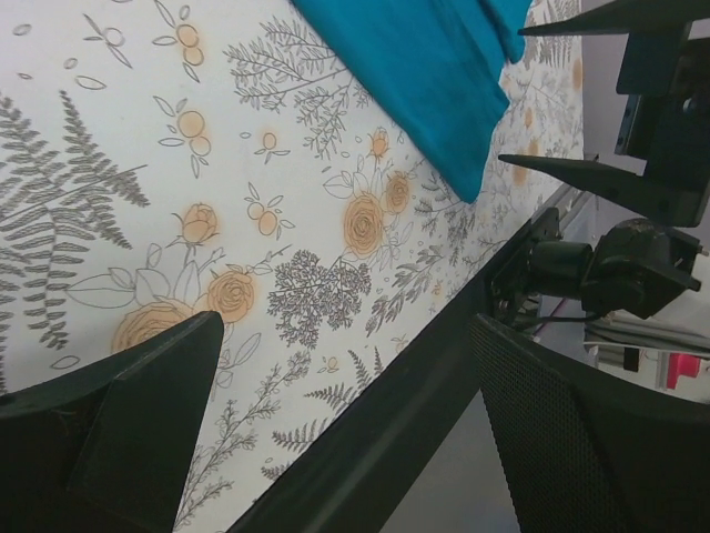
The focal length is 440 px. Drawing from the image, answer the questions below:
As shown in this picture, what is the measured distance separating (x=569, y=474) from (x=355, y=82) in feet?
0.79

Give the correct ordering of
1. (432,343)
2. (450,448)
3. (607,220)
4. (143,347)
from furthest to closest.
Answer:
(607,220)
(450,448)
(432,343)
(143,347)

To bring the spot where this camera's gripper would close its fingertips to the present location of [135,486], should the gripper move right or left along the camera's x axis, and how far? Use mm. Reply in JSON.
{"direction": "left", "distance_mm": 44}

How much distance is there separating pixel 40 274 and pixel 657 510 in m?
0.18

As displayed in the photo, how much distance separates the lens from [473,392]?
438mm

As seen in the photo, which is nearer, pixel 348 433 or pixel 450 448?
pixel 348 433

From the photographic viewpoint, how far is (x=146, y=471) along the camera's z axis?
9.7 centimetres

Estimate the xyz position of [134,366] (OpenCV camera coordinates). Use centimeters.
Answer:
(-4.6, 2.1, 9.5)

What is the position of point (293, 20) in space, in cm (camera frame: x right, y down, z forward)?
(-2.7, -13.0, 22.4)

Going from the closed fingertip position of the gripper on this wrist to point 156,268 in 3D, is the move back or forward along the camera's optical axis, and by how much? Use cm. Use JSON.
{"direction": "forward", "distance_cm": 3.8}

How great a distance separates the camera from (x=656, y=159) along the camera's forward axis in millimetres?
272

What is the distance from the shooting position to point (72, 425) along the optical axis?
7.1 centimetres

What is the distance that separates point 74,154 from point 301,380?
0.538 ft

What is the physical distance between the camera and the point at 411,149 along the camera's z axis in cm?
31.3

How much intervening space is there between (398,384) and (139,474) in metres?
0.26

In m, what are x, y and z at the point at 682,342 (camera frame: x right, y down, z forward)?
(0.507, 0.108, 0.647)

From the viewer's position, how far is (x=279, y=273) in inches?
9.32

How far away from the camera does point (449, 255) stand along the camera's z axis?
37.2cm

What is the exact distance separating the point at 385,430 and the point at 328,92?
0.24 metres

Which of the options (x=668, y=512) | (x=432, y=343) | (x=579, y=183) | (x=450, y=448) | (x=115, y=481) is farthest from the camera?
(x=450, y=448)

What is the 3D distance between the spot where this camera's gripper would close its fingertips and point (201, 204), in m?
0.10

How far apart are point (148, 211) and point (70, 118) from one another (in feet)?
0.14

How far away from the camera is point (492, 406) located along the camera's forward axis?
12.6cm

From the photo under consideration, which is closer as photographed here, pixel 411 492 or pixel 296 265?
pixel 296 265

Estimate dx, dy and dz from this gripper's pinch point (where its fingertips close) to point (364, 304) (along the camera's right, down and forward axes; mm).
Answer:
(14, 5, 145)

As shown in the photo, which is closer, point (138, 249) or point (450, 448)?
point (138, 249)

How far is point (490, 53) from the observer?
0.38 meters
